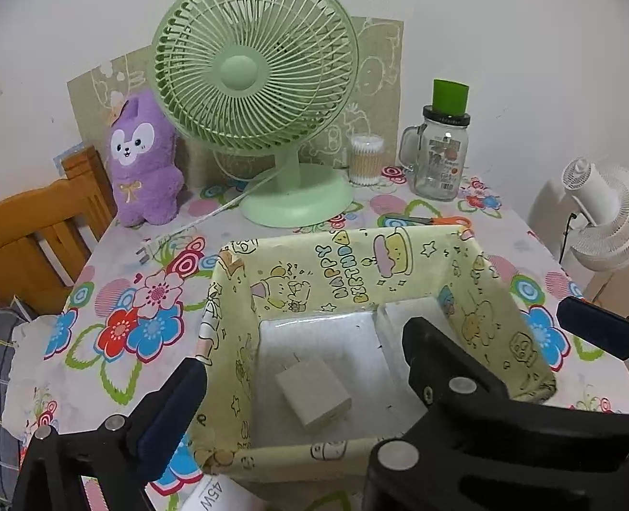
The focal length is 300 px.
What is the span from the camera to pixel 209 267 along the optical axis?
34.5cm

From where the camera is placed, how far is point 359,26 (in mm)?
372

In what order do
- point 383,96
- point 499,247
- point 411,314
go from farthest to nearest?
point 383,96 > point 499,247 > point 411,314

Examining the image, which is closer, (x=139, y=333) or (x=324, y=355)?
(x=324, y=355)

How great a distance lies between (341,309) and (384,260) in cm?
6.1

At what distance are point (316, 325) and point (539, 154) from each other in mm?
699

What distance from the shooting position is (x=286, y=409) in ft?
0.676

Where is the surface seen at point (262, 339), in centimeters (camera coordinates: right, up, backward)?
(-4.7, -7.5, -25.5)

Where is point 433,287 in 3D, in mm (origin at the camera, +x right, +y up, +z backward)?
(107, -28, -250)

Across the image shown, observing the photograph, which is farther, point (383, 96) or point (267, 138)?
point (383, 96)

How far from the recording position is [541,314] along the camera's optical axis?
0.258 metres

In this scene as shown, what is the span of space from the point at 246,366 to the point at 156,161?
352mm

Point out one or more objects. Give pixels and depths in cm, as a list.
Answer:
- purple plush toy (143, 163): 37.8 cm
- green desk fan (253, 82): 23.6 cm

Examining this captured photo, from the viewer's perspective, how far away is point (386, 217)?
0.406 metres

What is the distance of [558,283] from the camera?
0.952 ft

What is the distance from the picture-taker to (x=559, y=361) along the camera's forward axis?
8.32 inches

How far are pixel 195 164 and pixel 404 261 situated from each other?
1.401ft

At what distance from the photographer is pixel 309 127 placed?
298 millimetres
